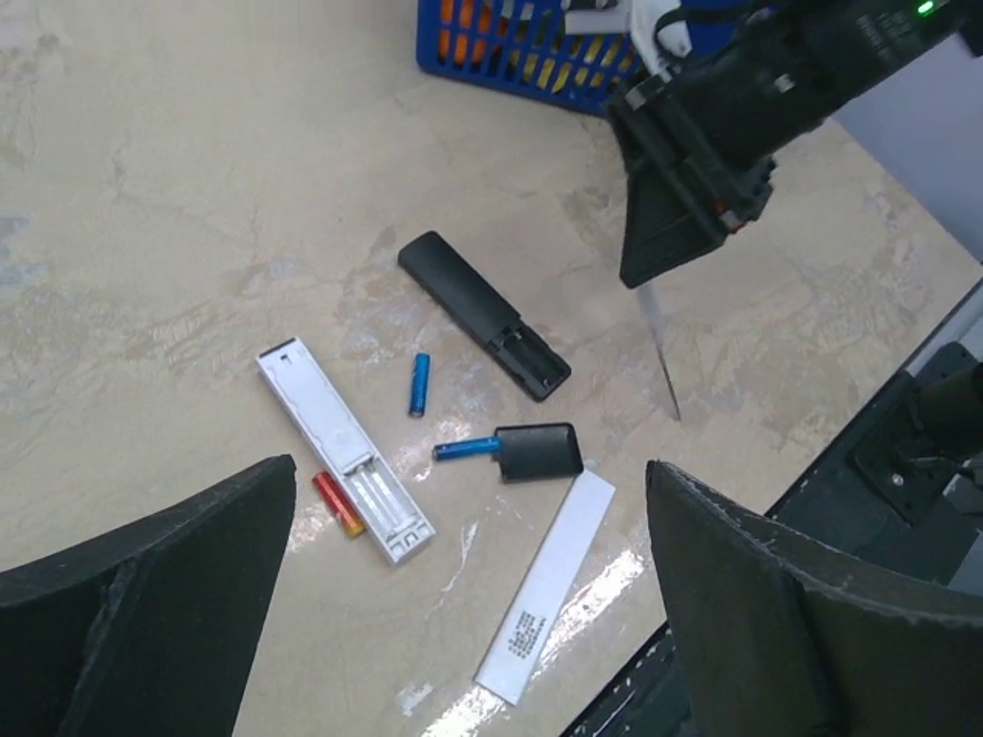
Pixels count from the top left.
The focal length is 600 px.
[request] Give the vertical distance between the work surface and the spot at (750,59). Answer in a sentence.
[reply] Its height is 22.1 cm.
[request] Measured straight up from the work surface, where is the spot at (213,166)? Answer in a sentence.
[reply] It's 0.0 cm up.
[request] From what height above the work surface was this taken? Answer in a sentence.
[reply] The camera is at 37.3 cm.
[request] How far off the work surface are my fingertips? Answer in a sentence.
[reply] I'd estimate 23.1 cm.
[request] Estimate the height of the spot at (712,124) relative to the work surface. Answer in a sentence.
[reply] It's 19.1 cm up.
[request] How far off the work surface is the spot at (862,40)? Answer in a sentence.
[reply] Its height is 25.1 cm.
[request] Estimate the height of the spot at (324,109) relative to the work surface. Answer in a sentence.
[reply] It's 0.0 cm up.
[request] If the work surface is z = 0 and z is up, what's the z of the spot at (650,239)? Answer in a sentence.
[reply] Its height is 11.3 cm.
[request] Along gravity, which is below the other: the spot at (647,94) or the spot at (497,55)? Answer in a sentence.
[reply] The spot at (497,55) is lower.
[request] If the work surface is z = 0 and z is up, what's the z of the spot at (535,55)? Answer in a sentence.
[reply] Its height is 4.6 cm.
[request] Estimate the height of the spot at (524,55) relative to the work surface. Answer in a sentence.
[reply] Its height is 4.7 cm.
